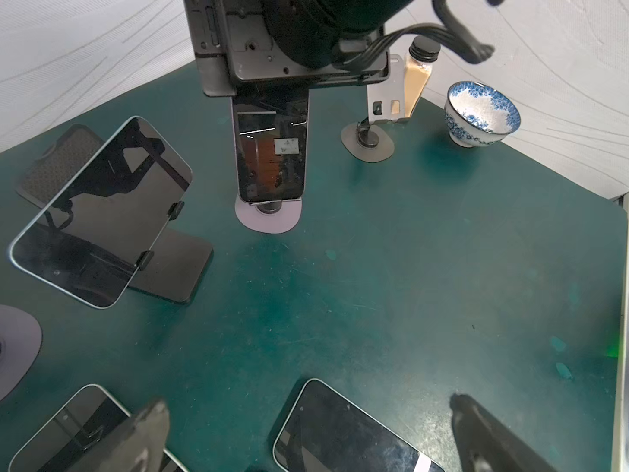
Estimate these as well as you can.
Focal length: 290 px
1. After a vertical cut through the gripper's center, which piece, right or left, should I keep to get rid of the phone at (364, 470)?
left
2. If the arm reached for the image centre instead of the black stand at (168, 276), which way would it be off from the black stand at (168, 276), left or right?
right
